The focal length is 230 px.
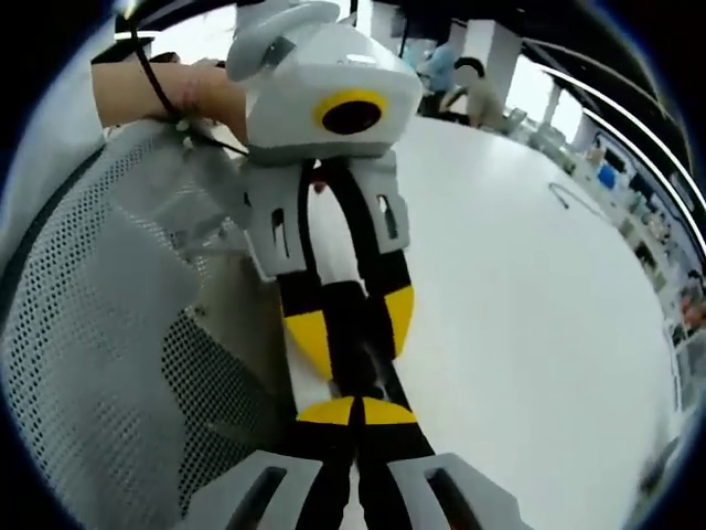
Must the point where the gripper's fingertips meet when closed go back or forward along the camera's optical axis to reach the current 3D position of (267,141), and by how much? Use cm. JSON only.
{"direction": "back", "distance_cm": 4.8}

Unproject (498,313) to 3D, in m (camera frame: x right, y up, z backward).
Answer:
(0.132, -0.026, -0.184)

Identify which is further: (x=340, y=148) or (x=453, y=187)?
(x=453, y=187)

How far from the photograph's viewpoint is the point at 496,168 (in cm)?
40.0

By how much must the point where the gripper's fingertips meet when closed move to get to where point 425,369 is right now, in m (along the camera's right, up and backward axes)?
(0.039, -0.005, -0.025)

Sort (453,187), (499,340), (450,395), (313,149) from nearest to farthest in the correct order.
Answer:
(313,149) → (450,395) → (499,340) → (453,187)

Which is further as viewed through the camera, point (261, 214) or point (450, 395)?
point (450, 395)

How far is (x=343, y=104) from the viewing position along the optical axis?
0.207 ft

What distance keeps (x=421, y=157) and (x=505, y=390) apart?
1.255 ft

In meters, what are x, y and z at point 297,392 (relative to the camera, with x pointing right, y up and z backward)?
(-0.037, -0.070, -0.137)

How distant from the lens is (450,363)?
0.156 m

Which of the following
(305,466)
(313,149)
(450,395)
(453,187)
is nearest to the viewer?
(305,466)

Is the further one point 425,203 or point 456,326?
point 425,203

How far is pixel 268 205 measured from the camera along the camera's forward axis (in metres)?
0.112

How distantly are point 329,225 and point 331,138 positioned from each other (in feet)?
0.473

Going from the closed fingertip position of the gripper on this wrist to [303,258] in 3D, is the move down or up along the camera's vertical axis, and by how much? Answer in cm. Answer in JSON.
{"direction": "up", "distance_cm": 6.9}

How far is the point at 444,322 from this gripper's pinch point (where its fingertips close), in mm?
81

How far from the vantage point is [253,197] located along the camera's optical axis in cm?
10.9

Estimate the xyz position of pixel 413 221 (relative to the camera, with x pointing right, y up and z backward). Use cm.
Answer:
(6.5, 7.0, -24.6)

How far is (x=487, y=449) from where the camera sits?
0.116m

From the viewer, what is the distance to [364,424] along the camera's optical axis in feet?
0.262

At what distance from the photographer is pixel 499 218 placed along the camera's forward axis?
0.902 feet

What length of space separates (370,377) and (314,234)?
14.4 centimetres

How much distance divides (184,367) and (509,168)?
0.677 m

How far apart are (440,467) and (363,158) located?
14.6 centimetres

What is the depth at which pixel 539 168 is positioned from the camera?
51.7 cm

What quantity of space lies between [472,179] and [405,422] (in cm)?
39.7
